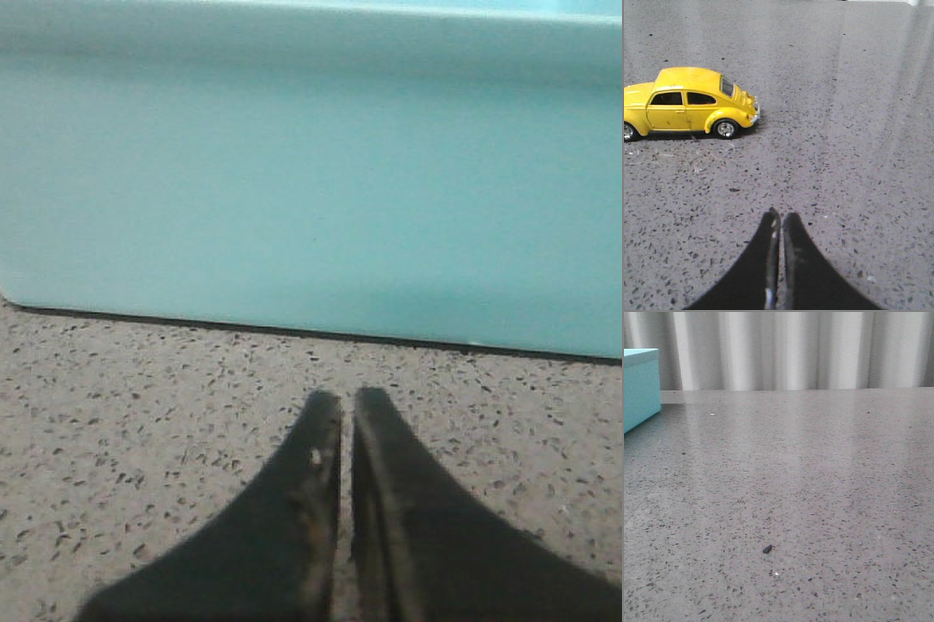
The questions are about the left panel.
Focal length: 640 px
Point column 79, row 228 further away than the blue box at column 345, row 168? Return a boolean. true
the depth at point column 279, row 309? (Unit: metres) 0.202m
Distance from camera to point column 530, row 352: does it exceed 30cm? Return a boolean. false
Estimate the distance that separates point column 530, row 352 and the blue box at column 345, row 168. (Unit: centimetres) 8.9cm
